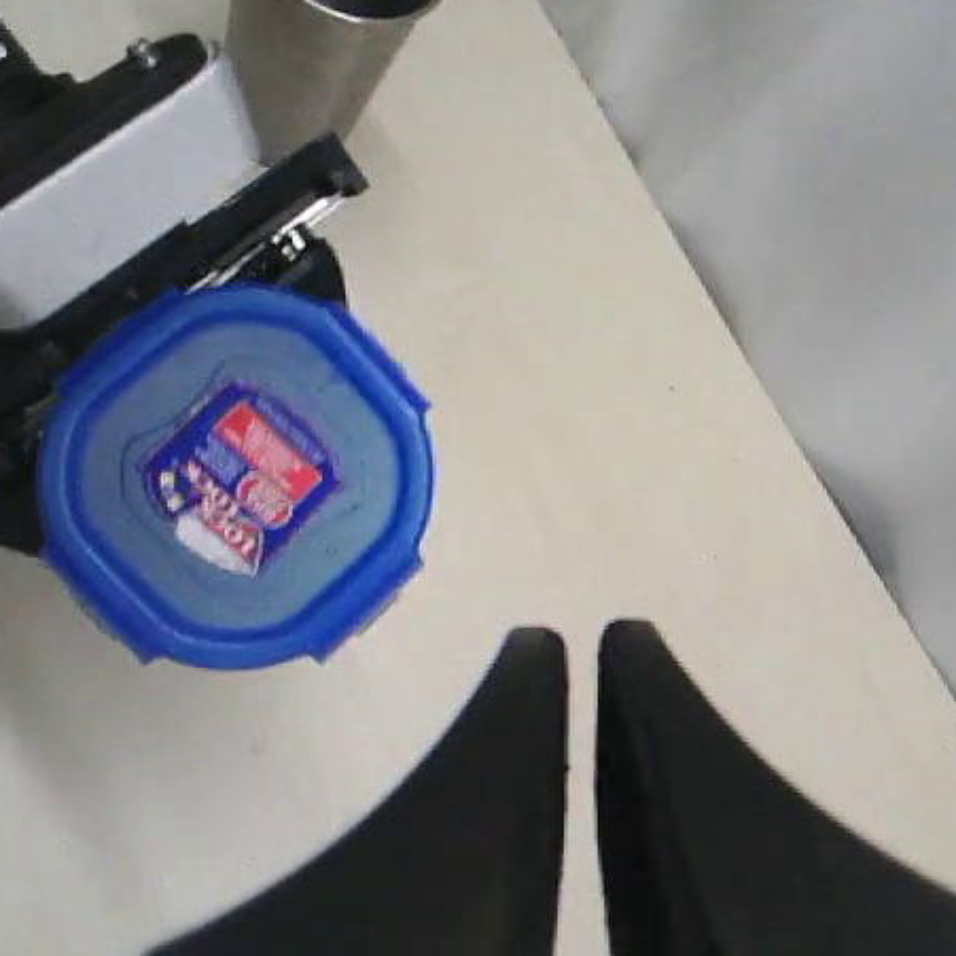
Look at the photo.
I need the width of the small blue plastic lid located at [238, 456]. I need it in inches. around 3.1 in
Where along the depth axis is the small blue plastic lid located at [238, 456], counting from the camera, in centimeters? around 21.9 cm
